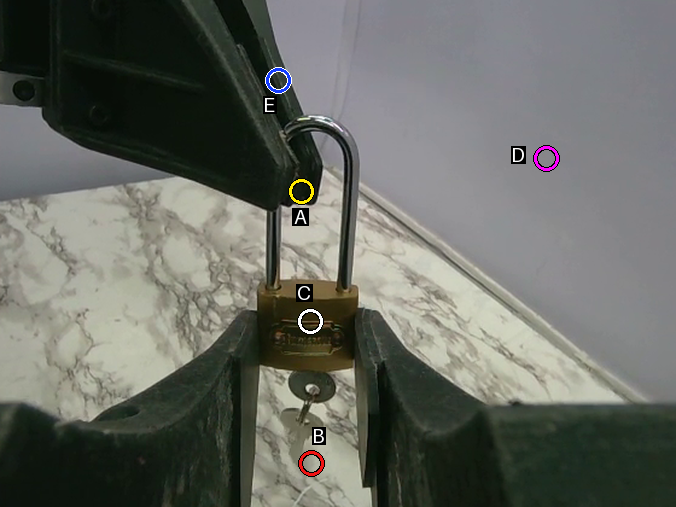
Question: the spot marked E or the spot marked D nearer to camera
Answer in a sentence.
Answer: That would be the spot marked E.

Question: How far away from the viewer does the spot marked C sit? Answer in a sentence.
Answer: It's roughly 13.8 cm from the lens.

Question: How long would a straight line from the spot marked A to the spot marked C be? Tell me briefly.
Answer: Around 3.8 cm, point to point.

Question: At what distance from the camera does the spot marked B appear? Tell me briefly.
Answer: Around 41.4 cm.

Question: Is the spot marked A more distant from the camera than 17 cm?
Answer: no

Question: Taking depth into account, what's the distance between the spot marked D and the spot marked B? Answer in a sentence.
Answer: They're about 47.5 cm apart.

